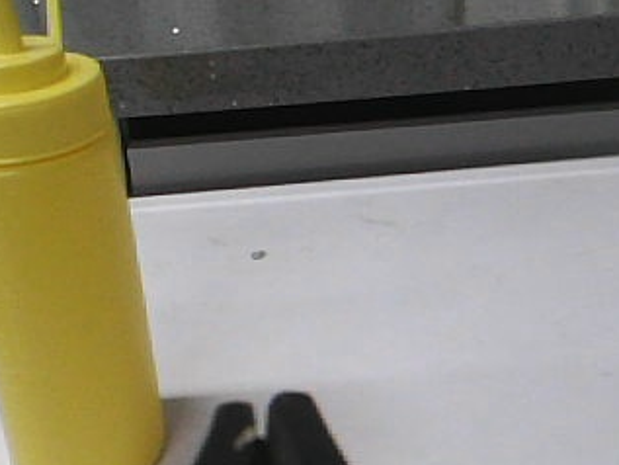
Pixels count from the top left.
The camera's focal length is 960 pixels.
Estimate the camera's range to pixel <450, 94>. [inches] ~24.6 inches
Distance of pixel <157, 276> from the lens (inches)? ~20.8 inches
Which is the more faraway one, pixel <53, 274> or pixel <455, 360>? Pixel <455, 360>
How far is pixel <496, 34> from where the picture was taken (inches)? ~22.5 inches
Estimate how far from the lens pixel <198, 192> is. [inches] ~24.2 inches
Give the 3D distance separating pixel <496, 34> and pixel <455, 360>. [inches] ~8.8 inches
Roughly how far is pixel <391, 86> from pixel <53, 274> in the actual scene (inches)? ~12.1 inches
